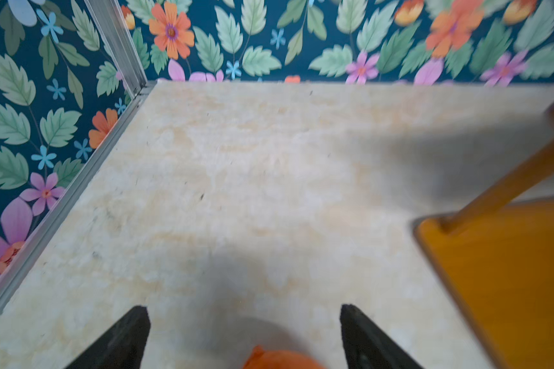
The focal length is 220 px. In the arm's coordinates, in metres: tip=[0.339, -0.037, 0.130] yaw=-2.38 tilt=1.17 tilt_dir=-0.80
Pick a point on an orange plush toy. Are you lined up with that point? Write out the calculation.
Orange plush toy: at (282, 366)
Going straight down, the gripper lands at: (250, 350)
Offset right in the picture ~ 0.022 m
Offset up in the picture ~ -0.012 m
Picture right, in the arm's axes = (cos(yaw), sin(yaw)) = (cos(-2.38), sin(-2.38)) = (-0.724, -0.690)
Picture up, in the arm's axes = (-sin(yaw), cos(yaw)) = (0.690, -0.724)
Move = offset right * picture right + offset up * picture up = 0.022 * (-0.724, -0.690) + (-0.012) * (0.690, -0.724) = (-0.024, -0.006) m
Target = tip + move = (0.339, -0.037) + (-0.024, -0.006) = (0.315, -0.043) m
Distance to move = sqrt((-0.024)**2 + (-0.006)**2) = 0.025 m
Lined up (within 0.02 m)? 0.025 >= 0.02, so no
